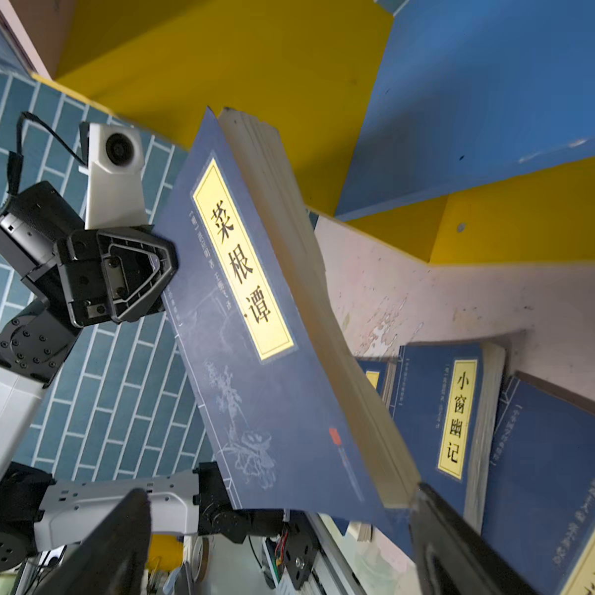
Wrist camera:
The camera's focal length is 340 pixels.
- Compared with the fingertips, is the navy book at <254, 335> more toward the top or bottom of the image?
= top
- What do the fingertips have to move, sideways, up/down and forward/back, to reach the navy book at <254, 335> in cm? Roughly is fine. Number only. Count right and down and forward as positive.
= -1, 0, 8
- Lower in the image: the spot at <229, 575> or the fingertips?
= the spot at <229, 575>
